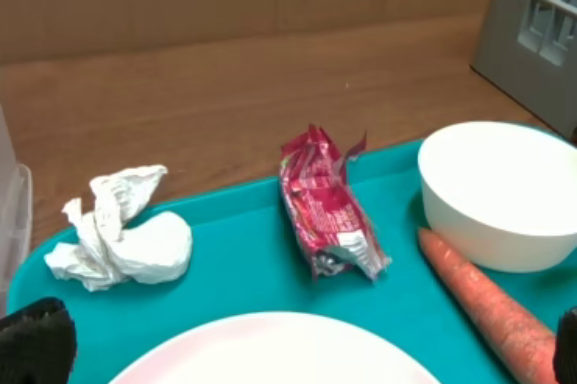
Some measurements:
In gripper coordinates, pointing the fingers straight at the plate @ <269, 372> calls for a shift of 2.3 cm to the left and 13.7 cm down.
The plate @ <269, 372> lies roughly 17.3 cm from the fingertips.
